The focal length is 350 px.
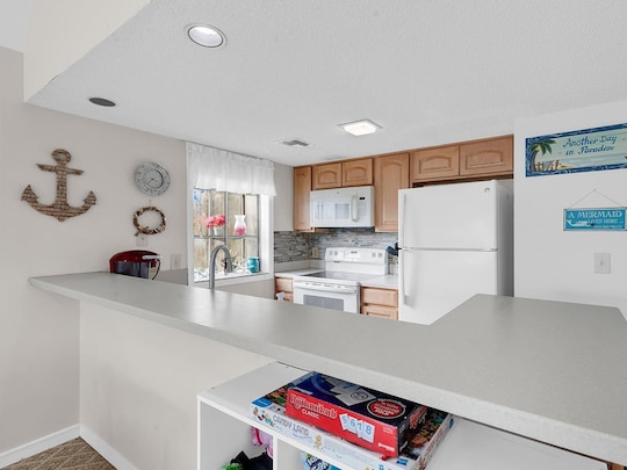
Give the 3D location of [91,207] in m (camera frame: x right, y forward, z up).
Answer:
(-1.46, 2.36, 0.18)

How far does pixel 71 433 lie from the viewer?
231 centimetres

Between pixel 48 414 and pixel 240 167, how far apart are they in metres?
2.29

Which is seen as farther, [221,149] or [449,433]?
[221,149]

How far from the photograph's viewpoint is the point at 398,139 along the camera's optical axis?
279 cm

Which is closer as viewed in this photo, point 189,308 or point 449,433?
point 449,433

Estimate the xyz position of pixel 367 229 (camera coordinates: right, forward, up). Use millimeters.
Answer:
(606, 3891, 66)

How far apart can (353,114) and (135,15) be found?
1.30 m

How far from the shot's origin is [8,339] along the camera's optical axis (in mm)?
2077

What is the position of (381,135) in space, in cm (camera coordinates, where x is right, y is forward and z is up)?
(52, 265, 76)

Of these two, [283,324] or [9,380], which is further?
[9,380]

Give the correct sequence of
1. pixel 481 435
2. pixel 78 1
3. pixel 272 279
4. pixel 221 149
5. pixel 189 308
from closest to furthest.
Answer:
pixel 481 435 < pixel 189 308 < pixel 78 1 < pixel 221 149 < pixel 272 279

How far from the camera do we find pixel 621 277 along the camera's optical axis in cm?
195

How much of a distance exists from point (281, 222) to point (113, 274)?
1916mm

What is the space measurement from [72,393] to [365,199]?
273cm

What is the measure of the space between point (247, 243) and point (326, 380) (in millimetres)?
2841

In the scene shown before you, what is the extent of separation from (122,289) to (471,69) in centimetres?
191

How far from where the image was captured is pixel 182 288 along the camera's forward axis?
5.68 feet

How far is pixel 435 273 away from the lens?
2.49 metres

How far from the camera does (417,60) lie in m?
1.51

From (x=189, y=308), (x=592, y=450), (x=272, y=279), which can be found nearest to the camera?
(x=592, y=450)

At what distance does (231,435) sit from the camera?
3.97 ft

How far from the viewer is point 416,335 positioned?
911 mm
